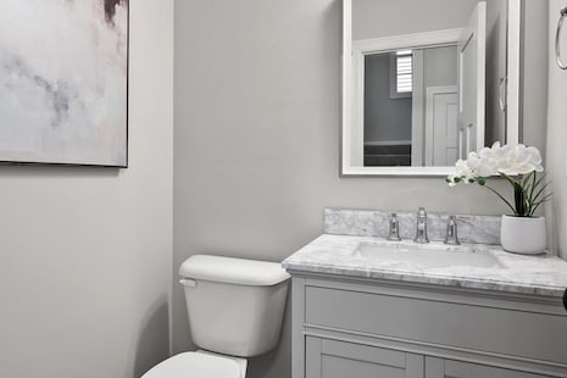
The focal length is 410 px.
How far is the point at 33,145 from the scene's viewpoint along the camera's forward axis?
1.19m

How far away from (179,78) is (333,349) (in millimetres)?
1402

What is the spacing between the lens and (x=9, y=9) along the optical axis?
1082 millimetres

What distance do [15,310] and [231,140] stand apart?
1.07 meters

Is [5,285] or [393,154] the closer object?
[5,285]

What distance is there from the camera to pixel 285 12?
1.77 meters

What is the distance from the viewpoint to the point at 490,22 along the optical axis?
5.04 ft

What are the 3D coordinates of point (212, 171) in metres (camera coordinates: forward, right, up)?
(1.92, -0.34, 0.09)

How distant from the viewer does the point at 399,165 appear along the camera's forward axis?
1.66m

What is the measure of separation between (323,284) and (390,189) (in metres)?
0.60

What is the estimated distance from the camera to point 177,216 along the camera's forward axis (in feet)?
6.53

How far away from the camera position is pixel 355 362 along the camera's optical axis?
1.22 metres

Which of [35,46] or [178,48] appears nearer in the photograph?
[35,46]

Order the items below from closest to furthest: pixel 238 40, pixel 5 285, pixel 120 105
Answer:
pixel 5 285, pixel 120 105, pixel 238 40

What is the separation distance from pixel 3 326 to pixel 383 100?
154 centimetres

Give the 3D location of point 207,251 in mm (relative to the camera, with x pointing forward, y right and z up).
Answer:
(1942, -366, -299)

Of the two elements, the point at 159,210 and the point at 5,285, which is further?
the point at 159,210

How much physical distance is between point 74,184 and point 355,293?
1.01 metres

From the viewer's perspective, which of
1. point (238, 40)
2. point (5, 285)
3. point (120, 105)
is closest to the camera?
point (5, 285)

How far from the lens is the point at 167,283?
6.49ft

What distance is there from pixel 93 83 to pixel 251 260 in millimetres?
992

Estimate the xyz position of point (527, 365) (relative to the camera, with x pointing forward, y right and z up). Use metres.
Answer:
(1.07, 0.60, -0.43)

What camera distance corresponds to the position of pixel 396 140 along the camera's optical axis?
1664 millimetres
